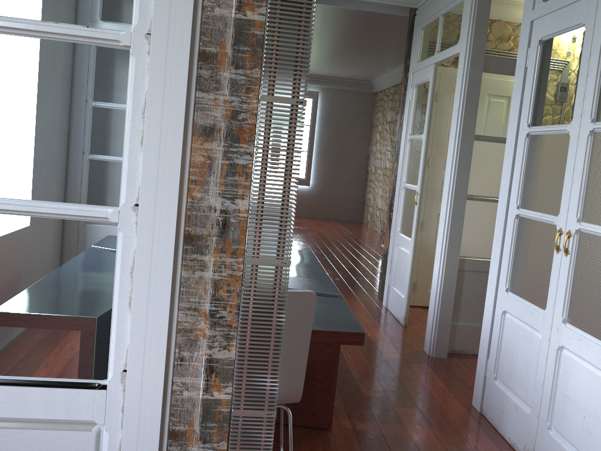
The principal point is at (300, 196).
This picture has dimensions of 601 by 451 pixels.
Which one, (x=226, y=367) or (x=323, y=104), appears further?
(x=323, y=104)

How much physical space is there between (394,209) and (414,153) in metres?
0.60

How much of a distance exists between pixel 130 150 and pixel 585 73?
2.01 m

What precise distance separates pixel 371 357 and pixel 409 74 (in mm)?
2563

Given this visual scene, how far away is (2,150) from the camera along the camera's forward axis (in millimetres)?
1258

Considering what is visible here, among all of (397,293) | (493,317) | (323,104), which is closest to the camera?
(493,317)

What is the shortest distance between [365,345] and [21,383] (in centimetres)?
287

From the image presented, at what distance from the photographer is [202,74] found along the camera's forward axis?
49.5 inches

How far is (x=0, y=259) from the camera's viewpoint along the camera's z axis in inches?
50.4

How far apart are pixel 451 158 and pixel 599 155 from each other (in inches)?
58.3

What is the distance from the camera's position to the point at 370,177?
10.9 m

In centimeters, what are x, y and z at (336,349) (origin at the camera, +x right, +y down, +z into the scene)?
(18, 75, 257)

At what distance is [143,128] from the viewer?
1275 millimetres

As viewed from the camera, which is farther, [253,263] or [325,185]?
[325,185]

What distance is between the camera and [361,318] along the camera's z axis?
4.48m

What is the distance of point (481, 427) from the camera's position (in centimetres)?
279

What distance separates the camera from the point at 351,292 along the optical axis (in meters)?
5.33

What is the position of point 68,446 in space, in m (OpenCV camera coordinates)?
(-0.60, 0.64, 1.34)

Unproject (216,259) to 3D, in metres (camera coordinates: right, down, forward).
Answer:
(-0.21, 0.16, 1.30)

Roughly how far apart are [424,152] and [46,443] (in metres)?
3.50

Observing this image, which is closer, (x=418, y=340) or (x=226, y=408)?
(x=226, y=408)

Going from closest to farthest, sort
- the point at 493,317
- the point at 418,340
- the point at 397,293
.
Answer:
the point at 493,317
the point at 418,340
the point at 397,293

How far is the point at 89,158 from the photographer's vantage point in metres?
1.28
